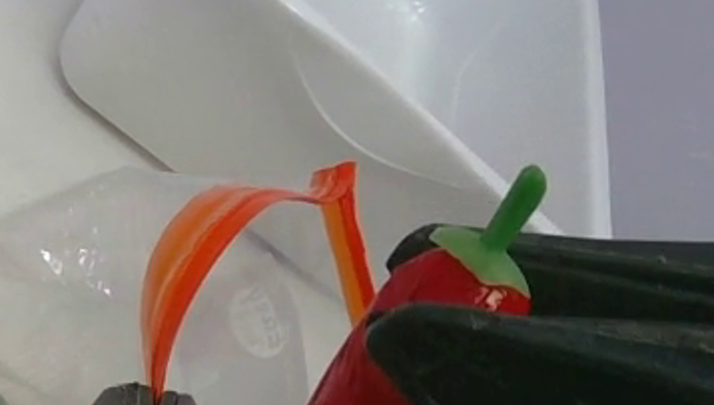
> Please determine how far apart pixel (673, 54) and pixel (557, 204) are. (Unit: meters)
0.318
> Please determine how far apart pixel (473, 196) and pixel (443, 160) are. (Unit: meters)
0.027
> Please determine how far apart pixel (705, 142) and pixel (639, 346) are. (Unit: meters)
0.669
> Give me the depth of pixel (557, 204). (Unit: meters)
0.520
> How far off is pixel (705, 142) from whoever took this picture? (Unit: meters)
0.779
> depth of pixel (136, 126)
(Unit: meters)
0.462
